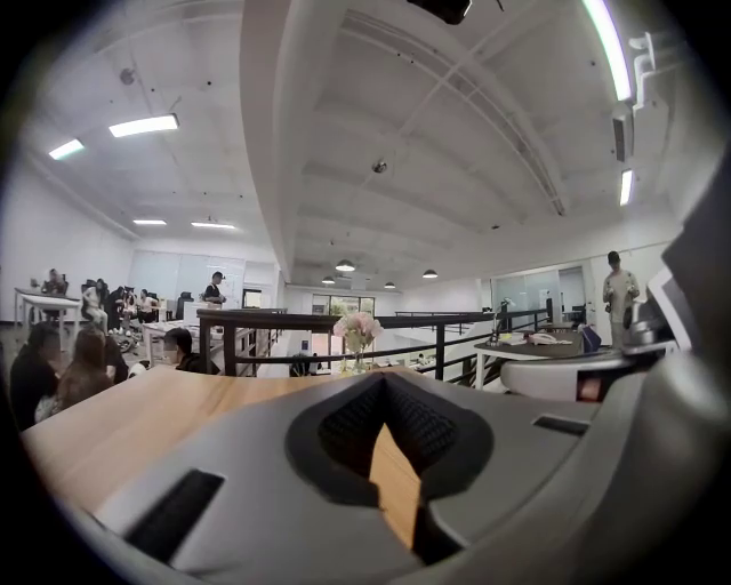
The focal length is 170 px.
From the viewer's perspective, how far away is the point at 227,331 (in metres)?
0.69

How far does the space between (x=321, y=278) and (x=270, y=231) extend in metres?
3.67

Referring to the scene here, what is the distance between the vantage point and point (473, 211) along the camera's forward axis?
399.3 centimetres

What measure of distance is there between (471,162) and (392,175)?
1489 mm

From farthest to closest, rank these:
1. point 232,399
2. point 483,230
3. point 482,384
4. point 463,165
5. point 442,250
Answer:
1. point 442,250
2. point 483,230
3. point 463,165
4. point 482,384
5. point 232,399

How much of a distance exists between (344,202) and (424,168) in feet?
6.60

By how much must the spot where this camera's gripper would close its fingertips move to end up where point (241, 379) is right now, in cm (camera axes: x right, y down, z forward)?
(-53.9, 31.3, 42.9)

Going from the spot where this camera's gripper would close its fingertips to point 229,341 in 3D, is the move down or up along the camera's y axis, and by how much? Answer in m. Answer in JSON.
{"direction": "down", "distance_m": 0.208}

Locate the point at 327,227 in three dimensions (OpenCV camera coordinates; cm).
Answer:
(-140.6, -180.4, 486.4)

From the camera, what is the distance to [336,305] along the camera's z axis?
596.2 centimetres

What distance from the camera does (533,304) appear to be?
14.855 feet

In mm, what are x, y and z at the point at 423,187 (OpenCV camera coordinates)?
(1043, -2164, 3323)

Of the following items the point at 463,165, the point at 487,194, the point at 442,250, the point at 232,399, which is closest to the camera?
the point at 232,399

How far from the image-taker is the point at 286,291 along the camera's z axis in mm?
5299

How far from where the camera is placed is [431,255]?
6.90 m

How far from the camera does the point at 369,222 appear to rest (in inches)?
187.83

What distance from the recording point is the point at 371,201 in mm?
3865

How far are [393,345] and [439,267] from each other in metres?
3.66

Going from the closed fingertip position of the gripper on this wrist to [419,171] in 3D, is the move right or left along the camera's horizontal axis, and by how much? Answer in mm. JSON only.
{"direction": "right", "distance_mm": 850}

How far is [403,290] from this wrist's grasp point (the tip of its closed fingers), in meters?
6.96

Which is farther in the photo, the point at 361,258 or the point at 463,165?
the point at 361,258

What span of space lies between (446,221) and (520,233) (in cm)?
237.7

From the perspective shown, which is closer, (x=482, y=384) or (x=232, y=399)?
(x=232, y=399)

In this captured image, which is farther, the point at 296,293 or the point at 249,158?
the point at 296,293

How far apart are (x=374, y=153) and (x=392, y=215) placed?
2040 millimetres

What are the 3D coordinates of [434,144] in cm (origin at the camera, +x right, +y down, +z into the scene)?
(95.2, -229.1, 218.0)

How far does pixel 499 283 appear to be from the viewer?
557.0 centimetres
